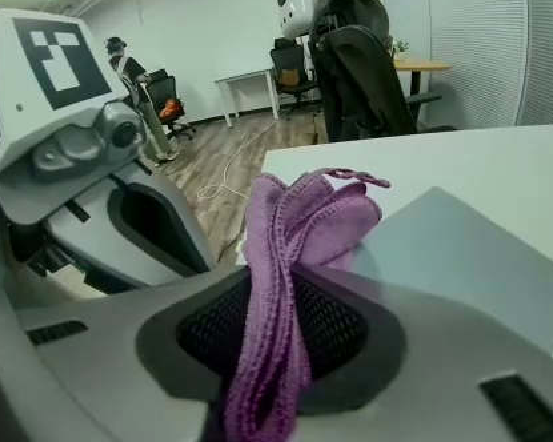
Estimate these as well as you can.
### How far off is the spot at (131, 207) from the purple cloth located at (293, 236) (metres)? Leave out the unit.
0.107

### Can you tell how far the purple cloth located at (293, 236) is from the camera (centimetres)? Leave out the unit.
11.5

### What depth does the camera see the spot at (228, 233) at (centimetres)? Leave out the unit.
133.9

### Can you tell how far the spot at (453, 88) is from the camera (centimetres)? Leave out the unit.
122.0

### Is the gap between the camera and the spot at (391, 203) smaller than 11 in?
yes

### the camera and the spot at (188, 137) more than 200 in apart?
no

